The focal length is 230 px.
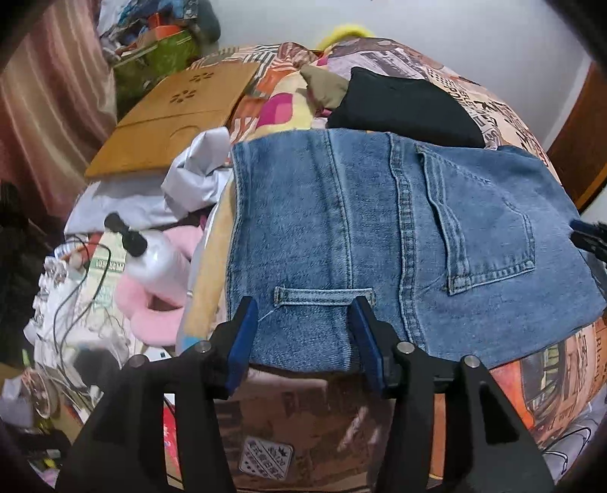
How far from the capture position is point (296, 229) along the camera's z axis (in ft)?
0.443

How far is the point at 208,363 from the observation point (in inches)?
2.49

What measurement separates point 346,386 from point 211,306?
9.7cm

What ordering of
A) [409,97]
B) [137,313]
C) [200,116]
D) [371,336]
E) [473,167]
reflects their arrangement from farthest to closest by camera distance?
[200,116]
[409,97]
[137,313]
[473,167]
[371,336]

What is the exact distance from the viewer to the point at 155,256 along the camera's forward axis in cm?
22.2

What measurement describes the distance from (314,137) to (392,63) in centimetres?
60.7

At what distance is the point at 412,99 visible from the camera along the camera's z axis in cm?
30.3

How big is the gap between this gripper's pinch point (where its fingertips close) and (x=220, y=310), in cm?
5.4

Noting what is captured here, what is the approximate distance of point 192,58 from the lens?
30.95 inches

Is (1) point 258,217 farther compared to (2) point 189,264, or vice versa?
(2) point 189,264

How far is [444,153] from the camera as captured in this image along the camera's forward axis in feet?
0.596

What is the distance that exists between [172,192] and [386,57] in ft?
2.221

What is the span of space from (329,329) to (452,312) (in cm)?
7.9

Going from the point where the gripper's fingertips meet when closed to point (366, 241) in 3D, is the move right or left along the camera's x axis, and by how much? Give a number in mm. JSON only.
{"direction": "right", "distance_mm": 36}

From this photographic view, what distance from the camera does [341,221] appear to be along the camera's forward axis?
5.31 inches

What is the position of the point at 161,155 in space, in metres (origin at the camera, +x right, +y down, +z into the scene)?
(-0.254, -0.158, 0.335)

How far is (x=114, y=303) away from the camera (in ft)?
0.947

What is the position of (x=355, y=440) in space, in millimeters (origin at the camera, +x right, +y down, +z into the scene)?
(29, 114, 97)

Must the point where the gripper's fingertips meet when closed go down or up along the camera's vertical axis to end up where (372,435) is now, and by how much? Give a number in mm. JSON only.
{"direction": "down", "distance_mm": 77}

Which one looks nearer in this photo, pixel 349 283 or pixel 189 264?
pixel 349 283

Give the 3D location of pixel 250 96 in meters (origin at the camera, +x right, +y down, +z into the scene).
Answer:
(-0.143, -0.394, 0.517)

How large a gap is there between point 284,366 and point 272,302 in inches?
1.31

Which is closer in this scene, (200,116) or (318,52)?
(200,116)

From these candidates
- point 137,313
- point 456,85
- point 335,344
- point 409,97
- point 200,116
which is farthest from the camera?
point 456,85

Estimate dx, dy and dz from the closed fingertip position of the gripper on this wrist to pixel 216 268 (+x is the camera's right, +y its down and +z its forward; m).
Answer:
(-0.059, -0.019, 0.019)

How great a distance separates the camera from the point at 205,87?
46.5 cm

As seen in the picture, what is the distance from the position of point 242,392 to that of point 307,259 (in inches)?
3.34
